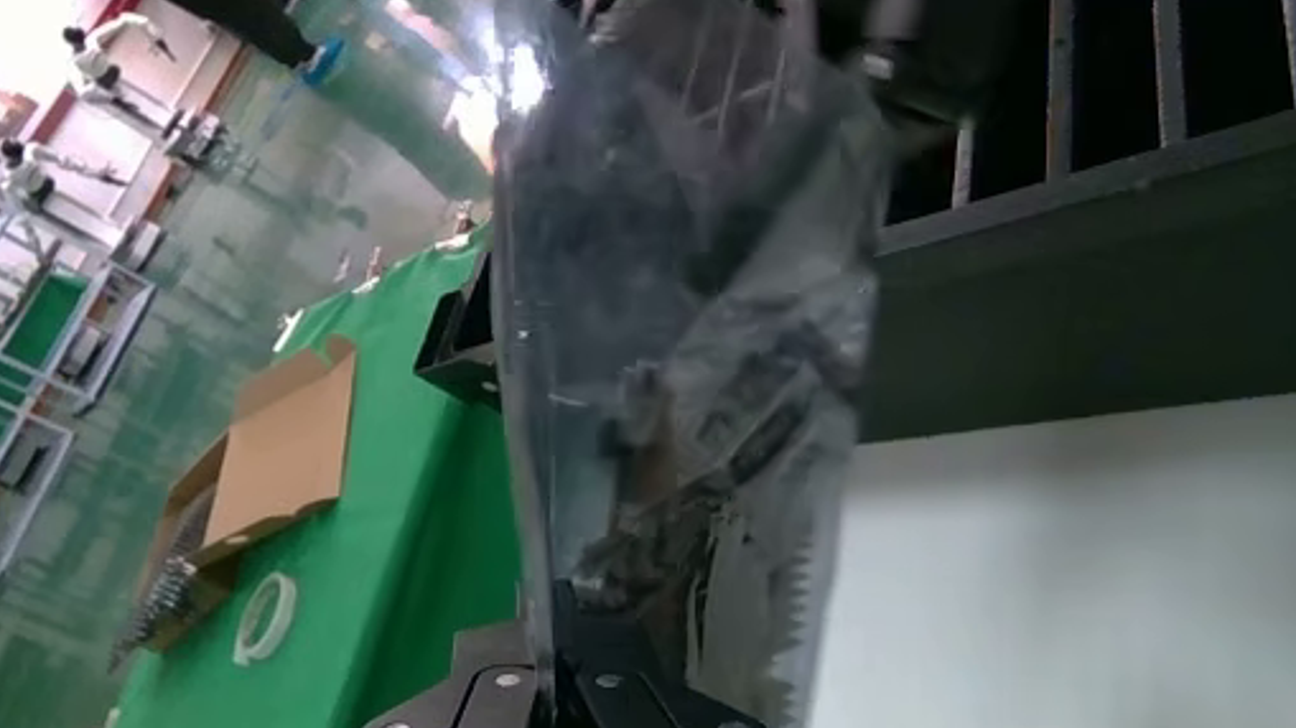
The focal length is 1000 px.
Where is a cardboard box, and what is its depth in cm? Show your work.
Position in the image: (273, 469)
Edges: (147, 646), (354, 347)
Apparent size = √((354 − 147)² + (646 − 347)²) = 364 px
Real size ≈ 43.9 cm
Depth = focal length × real size / apparent size = 1000 × 43.9 / 364 = 120.6 cm
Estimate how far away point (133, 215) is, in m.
7.228
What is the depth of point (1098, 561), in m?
0.416
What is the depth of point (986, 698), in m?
0.423
